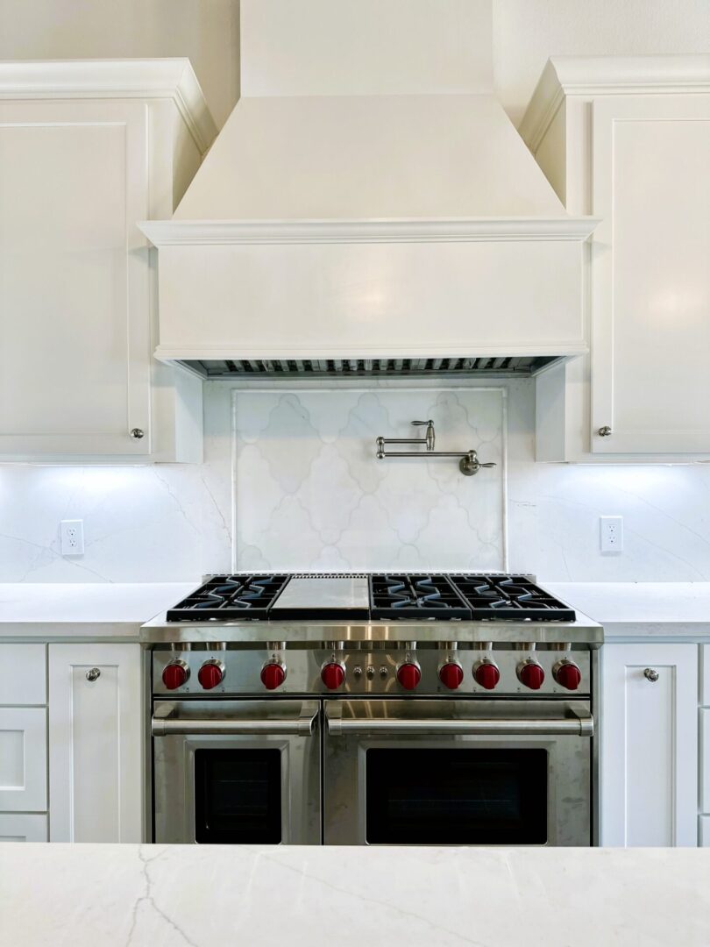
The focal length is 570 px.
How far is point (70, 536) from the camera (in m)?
2.113
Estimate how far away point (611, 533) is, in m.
2.109
